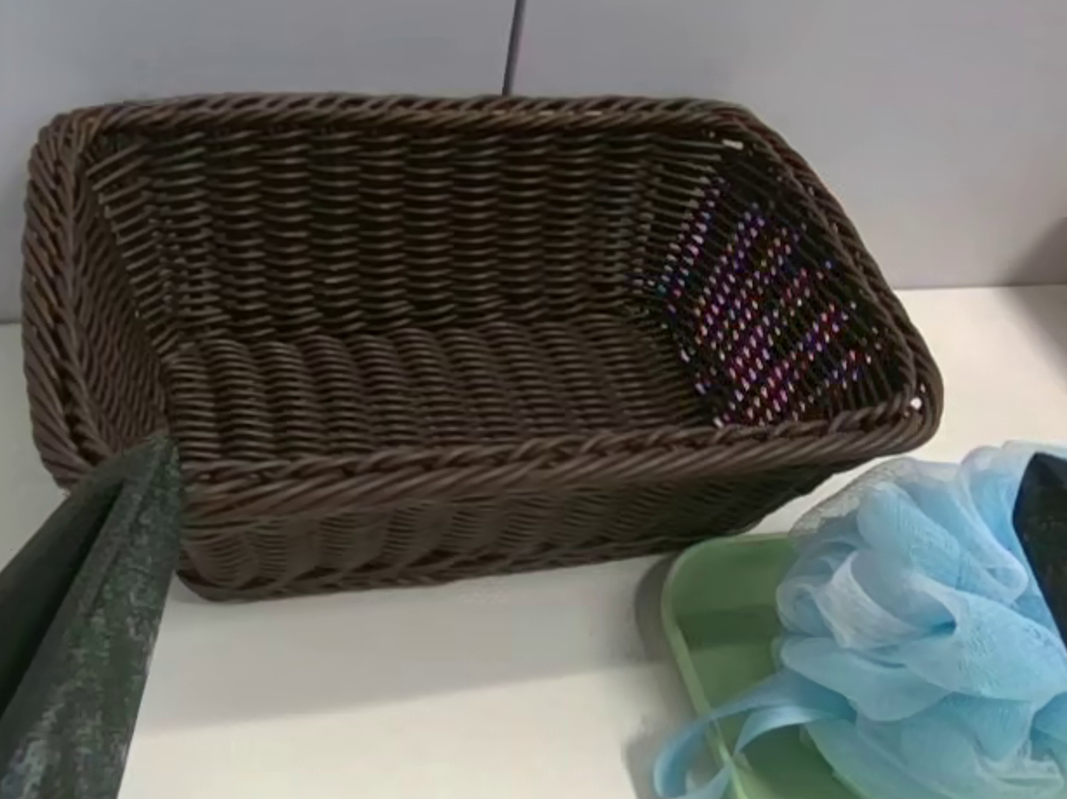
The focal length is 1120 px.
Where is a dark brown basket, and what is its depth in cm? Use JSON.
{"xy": [508, 337], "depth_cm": 50.2}
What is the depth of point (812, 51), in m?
0.47
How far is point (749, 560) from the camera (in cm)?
43.6
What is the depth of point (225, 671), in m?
0.39
